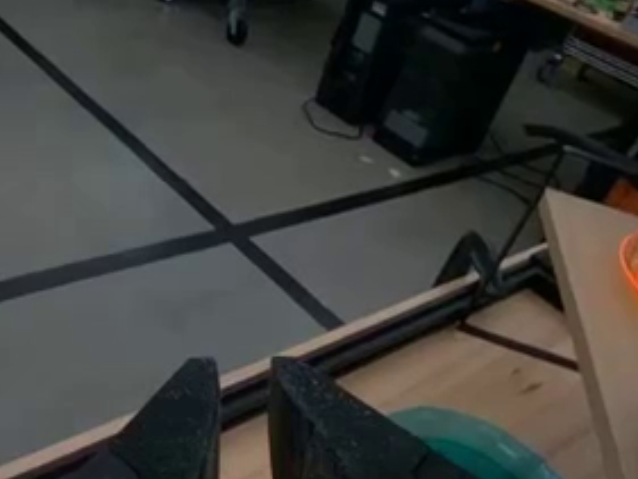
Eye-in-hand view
Could you estimate how much farther pixel [275, 41] is from the camera than pixel [37, 228]?
A. 5.8 feet
B. 3.5 feet
A
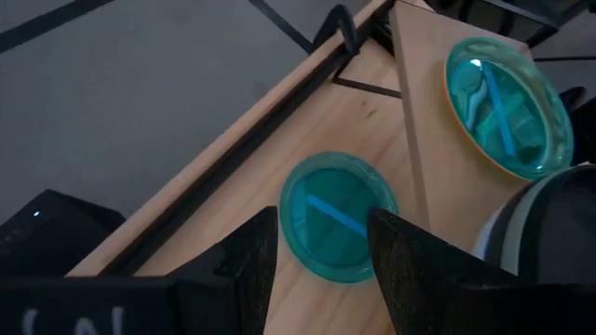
Could you estimate how much farther pixel [160, 77] is from the camera than pixel [372, 14]?
A. 1.5 feet
B. 2.4 feet
B
